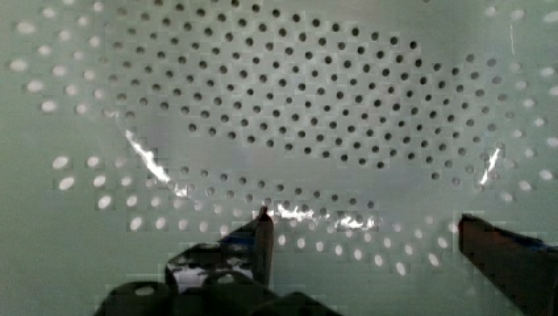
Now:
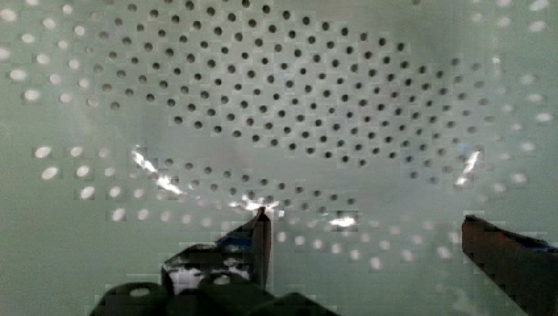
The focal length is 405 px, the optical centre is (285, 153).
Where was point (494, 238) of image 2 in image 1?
on the gripper
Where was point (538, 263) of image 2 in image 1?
on the gripper
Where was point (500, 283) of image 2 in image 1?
on the gripper
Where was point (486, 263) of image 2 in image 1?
on the gripper
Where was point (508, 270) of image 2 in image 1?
on the gripper
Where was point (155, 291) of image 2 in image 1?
on the gripper
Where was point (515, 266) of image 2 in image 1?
on the gripper
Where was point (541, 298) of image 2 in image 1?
on the gripper
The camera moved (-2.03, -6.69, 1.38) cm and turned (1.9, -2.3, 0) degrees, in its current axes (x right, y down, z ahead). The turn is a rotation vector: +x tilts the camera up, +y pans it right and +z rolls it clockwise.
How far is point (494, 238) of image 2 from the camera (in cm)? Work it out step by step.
Same point in image 1: it moves with the camera, so can't triangulate
Estimated depth ≈ 14.7 cm
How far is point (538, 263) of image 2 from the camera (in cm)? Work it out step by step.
Same point in image 1: it moves with the camera, so can't triangulate
Estimated depth ≈ 12.2 cm
